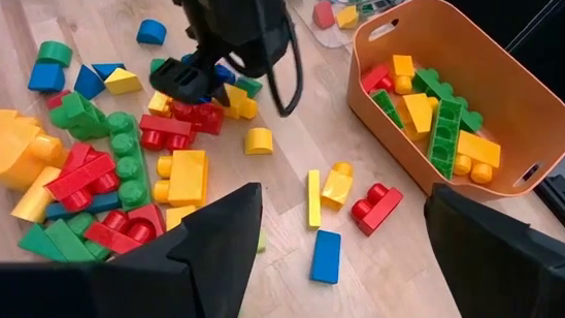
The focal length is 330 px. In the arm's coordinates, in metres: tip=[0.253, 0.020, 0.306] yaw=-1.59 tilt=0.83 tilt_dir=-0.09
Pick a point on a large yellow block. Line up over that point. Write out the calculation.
Large yellow block: at (179, 191)
Going straight down, the gripper lands at: (300, 273)
Offset right in the picture ≈ -0.144 m
Offset up in the picture ≈ 0.082 m
Picture right, in the arm's axes = (cos(yaw), sin(yaw)) = (cos(-1.59), sin(-1.59)) = (-0.019, -1.000)
Picture up, in the arm's axes = (-sin(yaw), cos(yaw)) = (1.000, -0.019)
Move = offset right * picture right + offset up * picture up = -0.144 * (-0.019, -1.000) + 0.082 * (1.000, -0.019) = (0.085, 0.142) m
Target = tip + move = (0.253, 0.020) + (0.085, 0.142) = (0.338, 0.162) m
Length of the move = sqrt(0.085^2 + 0.142^2) = 0.165 m
Already lined up (within 0.02 m)? 0.165 >= 0.02, so no
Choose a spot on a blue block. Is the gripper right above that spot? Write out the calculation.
Blue block: at (328, 239)
Going straight down, the gripper lands at: (300, 273)
Offset right in the picture ≈ 0.031 m
Offset up in the picture ≈ 0.039 m
Picture right, in the arm's axes = (cos(yaw), sin(yaw)) = (cos(-1.59), sin(-1.59)) = (-0.019, -1.000)
Picture up, in the arm's axes = (-sin(yaw), cos(yaw)) = (1.000, -0.019)
Move = offset right * picture right + offset up * picture up = 0.031 * (-0.019, -1.000) + 0.039 * (1.000, -0.019) = (0.038, -0.032) m
Target = tip + move = (0.253, 0.020) + (0.038, -0.032) = (0.291, -0.012) m
Length of the move = sqrt(0.038^2 + (-0.032)^2) = 0.050 m
Lined up (within 0.02 m)? 0.050 >= 0.02, so no
